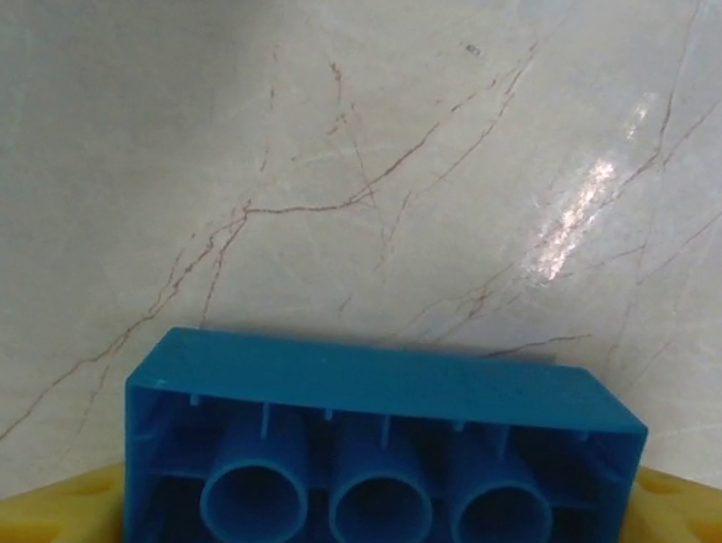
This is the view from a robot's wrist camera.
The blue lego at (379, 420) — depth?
About 7.6 cm.
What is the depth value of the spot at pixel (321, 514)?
About 8.2 cm.
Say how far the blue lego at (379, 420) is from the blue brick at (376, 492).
About 1.1 cm.
